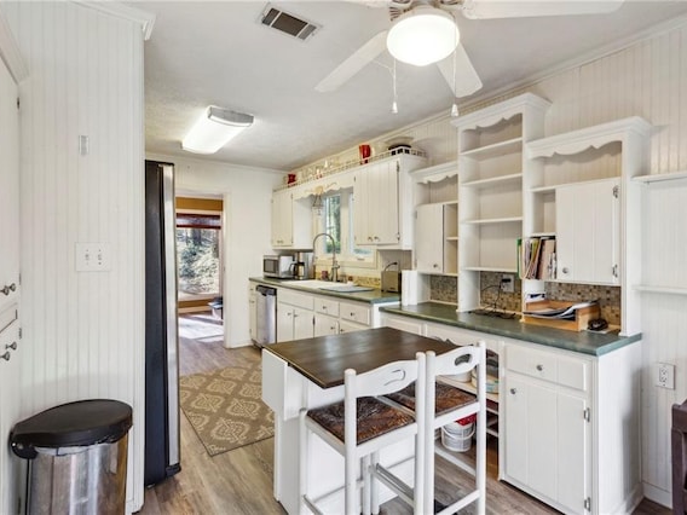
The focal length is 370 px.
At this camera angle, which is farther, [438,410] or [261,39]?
[261,39]

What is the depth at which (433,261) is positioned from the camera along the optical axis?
3085mm

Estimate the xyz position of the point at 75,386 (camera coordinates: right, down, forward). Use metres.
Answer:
(-1.27, 0.61, 1.83)

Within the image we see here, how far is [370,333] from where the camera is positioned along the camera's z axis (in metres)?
2.17

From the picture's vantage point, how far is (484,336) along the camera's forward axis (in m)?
2.23

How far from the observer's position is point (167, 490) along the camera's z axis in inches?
85.8

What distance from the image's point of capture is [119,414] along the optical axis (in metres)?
1.64

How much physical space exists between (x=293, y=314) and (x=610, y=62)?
3.53m

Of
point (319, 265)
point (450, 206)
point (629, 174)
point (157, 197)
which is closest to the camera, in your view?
point (629, 174)

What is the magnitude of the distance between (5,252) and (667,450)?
3.22m

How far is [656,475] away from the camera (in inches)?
77.5

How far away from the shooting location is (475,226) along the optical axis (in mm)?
2843

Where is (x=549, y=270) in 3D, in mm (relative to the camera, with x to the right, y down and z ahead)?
(1262, 77, 2236)

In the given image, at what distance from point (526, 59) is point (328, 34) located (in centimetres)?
125

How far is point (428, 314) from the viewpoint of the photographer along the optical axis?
8.67 feet

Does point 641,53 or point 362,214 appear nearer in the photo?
point 641,53

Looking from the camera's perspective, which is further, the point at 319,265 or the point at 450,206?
the point at 319,265

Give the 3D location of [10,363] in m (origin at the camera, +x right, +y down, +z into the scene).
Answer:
(-1.32, 0.42, 1.55)

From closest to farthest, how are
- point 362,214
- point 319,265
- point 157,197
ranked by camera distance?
point 157,197, point 362,214, point 319,265

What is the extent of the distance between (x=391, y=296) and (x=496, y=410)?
47.1 inches

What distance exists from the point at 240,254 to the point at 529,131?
4072mm

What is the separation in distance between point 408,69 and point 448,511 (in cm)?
247

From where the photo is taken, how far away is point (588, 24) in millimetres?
1930
